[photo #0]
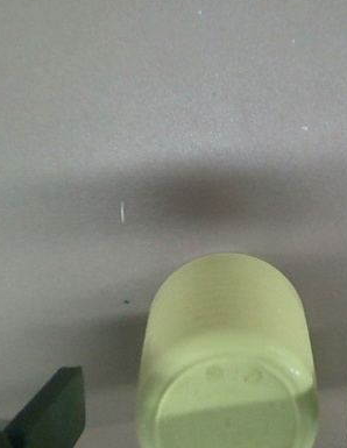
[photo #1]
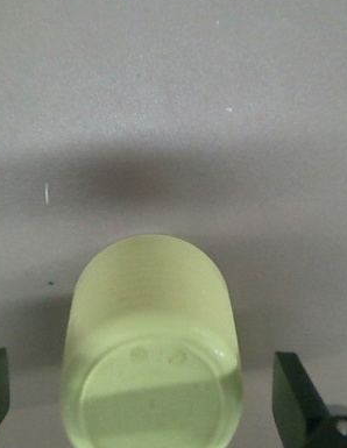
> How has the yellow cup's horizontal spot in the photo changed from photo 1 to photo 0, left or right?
right
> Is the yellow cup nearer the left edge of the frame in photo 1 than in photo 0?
yes
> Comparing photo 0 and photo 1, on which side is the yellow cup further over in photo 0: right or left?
right
